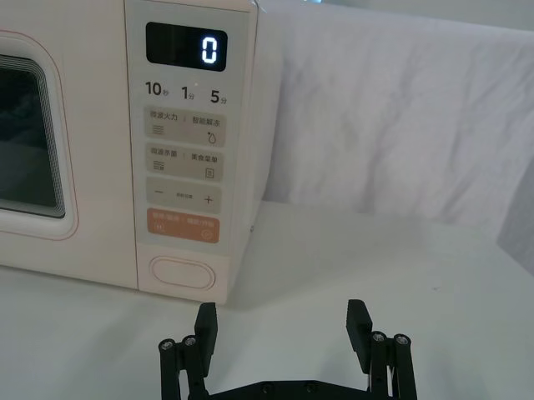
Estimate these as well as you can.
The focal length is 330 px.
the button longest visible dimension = 5.7 centimeters
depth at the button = 27.8 centimeters
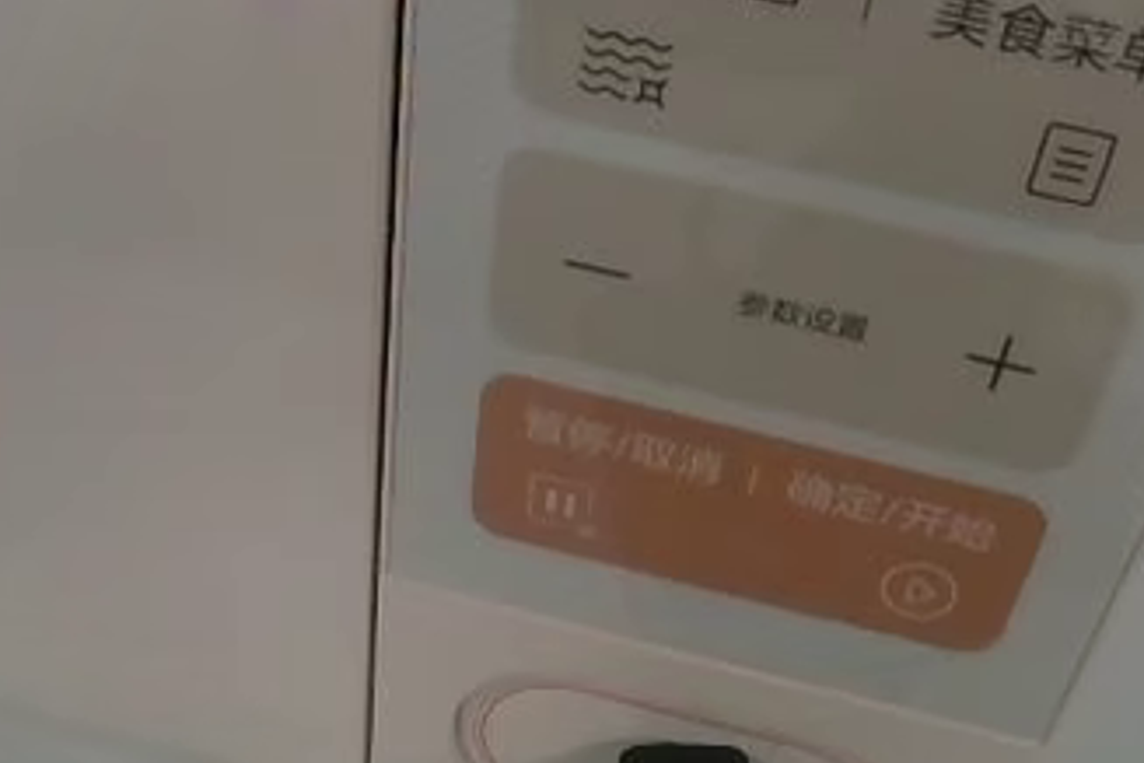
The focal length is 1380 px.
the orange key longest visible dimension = 5.8 centimeters
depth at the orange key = 14.4 centimeters
